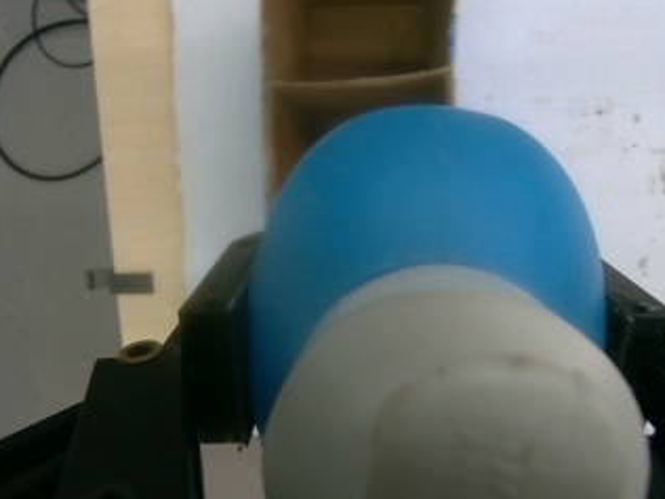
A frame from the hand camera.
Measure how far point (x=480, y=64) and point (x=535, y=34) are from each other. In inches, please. 2.0 in
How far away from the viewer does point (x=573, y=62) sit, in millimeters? 370 mm
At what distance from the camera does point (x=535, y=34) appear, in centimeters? 37.0 cm
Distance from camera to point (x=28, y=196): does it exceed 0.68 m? yep
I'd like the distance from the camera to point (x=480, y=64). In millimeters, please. 378 mm
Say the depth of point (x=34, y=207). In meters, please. 1.140 m
